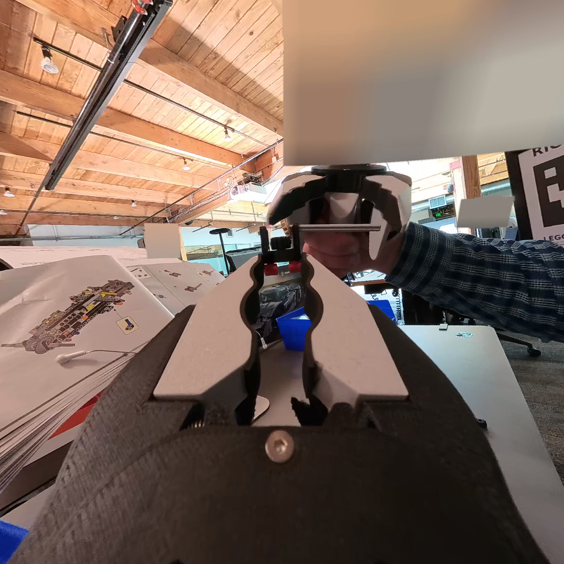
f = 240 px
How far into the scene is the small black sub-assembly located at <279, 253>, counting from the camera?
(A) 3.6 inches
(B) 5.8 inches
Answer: B
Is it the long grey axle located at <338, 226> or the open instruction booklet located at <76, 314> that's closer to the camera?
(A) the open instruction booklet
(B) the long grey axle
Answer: B
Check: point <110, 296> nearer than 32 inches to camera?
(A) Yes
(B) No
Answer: A
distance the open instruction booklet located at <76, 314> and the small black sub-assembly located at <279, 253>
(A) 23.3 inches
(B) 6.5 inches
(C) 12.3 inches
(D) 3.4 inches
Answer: C
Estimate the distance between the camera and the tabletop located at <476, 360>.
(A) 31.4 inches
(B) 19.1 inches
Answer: B
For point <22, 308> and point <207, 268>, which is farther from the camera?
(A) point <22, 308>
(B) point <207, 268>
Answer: B
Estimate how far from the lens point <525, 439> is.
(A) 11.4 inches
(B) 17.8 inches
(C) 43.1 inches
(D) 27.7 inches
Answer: A
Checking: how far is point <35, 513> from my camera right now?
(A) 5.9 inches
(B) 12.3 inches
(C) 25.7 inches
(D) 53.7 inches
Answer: B
